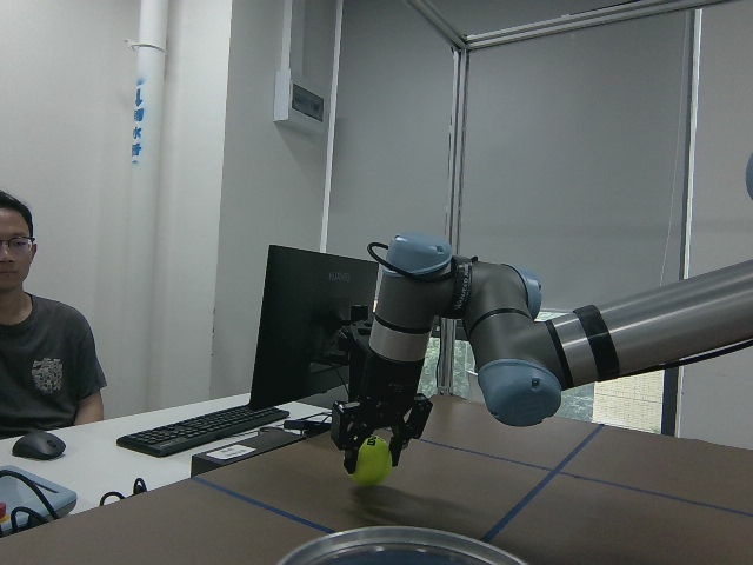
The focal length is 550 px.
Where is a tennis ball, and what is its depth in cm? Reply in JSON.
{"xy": [374, 459], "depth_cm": 72.7}
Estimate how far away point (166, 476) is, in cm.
102.5
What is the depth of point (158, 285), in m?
2.519
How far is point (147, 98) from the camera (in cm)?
242.1
